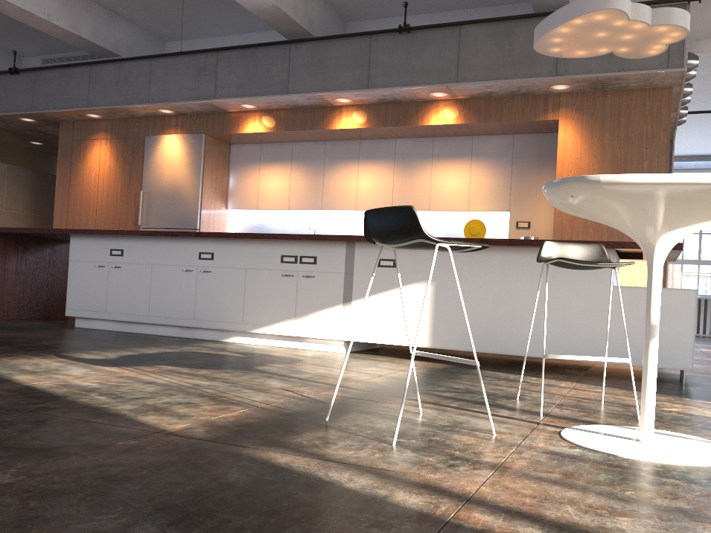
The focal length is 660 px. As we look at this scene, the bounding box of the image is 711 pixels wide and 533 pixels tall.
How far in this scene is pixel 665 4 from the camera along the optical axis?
604 centimetres

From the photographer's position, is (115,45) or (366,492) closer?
(366,492)

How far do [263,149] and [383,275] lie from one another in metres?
4.29

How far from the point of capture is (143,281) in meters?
6.27

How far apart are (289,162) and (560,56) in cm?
410

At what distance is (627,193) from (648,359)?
663mm

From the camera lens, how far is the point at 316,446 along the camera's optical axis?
84.0 inches

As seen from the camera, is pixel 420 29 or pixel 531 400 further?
pixel 420 29

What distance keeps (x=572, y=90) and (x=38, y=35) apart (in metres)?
7.68

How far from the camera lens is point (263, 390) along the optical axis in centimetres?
324

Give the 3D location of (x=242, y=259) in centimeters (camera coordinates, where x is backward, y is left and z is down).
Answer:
(-584, 99, -6)

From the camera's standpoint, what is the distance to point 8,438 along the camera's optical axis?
205cm

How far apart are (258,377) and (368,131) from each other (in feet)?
15.9

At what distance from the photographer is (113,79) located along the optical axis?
28.6ft

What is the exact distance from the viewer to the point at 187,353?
4.78 meters

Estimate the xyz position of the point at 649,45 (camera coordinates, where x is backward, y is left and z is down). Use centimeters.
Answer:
(-532, -239, -180)

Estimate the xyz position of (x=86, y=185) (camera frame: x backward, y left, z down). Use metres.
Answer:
(-9.47, 3.77, -1.13)

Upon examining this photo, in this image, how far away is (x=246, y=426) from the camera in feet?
7.80

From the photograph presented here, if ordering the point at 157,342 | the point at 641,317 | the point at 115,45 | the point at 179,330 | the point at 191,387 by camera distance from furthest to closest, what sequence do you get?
the point at 115,45 > the point at 179,330 > the point at 157,342 > the point at 641,317 > the point at 191,387

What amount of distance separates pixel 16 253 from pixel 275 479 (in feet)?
21.8

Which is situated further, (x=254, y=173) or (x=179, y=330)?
(x=254, y=173)

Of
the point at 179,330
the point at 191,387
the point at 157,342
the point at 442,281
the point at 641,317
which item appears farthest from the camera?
the point at 179,330

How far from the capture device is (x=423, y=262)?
16.9 ft
